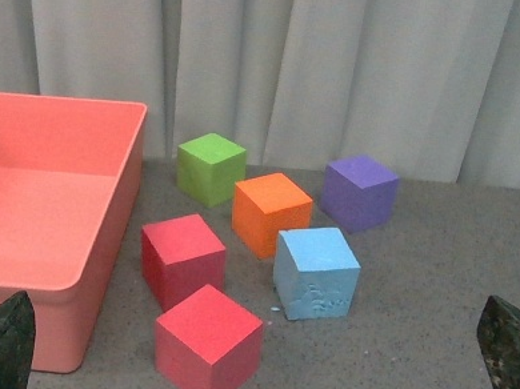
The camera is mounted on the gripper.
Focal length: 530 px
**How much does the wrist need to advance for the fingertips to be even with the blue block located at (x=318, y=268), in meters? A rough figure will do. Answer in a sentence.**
In the pointing direction, the distance still to close between the jaws and the blue block located at (x=318, y=268) is 0.30 m.

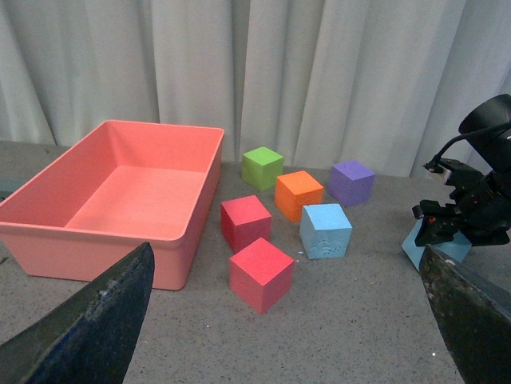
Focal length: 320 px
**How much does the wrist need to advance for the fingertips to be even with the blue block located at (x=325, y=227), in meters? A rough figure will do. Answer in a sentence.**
In the pointing direction, the distance still to close between the jaws and the blue block located at (x=325, y=227) is 0.30 m.

